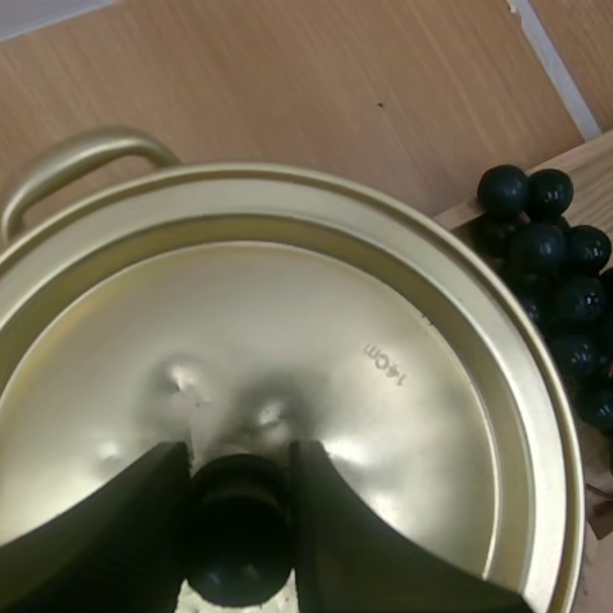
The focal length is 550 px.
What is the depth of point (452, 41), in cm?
27.0
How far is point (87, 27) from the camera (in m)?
0.232
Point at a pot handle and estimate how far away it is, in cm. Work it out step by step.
Location: (83, 160)
Edges: (1, 207), (152, 138)
Apparent size = sqrt((152 - 1)^2 + (207 - 138)^2) = 166 px
Real size: about 4.1 cm
Depth = focal length * real size / apparent size = 550 * 4.1 / 166 = 13.6 cm
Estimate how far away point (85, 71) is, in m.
0.230
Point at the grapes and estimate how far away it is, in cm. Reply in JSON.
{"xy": [609, 345], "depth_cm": 21.3}
